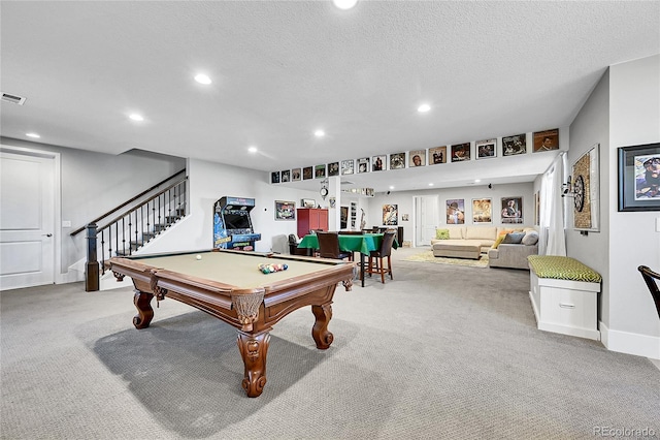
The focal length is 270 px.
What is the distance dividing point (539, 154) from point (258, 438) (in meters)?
5.22

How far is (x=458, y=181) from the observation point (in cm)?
838

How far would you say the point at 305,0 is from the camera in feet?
5.28

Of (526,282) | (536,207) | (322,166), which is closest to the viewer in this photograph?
(526,282)

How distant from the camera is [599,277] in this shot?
8.06 ft

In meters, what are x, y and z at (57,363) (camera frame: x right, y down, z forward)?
(-2.18, 1.14, 2.14)

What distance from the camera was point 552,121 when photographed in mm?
3643

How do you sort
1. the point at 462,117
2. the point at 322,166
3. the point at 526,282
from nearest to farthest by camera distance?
the point at 462,117 → the point at 526,282 → the point at 322,166

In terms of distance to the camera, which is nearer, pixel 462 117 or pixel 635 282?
pixel 635 282

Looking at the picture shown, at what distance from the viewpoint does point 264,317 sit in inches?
67.2

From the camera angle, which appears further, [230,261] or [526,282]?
[526,282]

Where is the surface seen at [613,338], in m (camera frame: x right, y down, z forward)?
(2.43, 1.01, 2.30)

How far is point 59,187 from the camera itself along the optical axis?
4875mm

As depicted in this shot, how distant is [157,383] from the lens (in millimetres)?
1860

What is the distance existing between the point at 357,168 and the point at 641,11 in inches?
180

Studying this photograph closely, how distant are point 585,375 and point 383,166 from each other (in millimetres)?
4434

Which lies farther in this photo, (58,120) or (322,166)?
(322,166)

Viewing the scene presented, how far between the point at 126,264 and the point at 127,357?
805mm

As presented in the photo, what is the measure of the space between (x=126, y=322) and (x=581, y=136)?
18.7 feet

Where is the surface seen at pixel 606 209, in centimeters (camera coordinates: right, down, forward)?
(244, -10, 236)

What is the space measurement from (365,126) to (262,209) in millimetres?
4542

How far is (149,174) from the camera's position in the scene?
6082 millimetres

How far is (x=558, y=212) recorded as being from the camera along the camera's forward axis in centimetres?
409
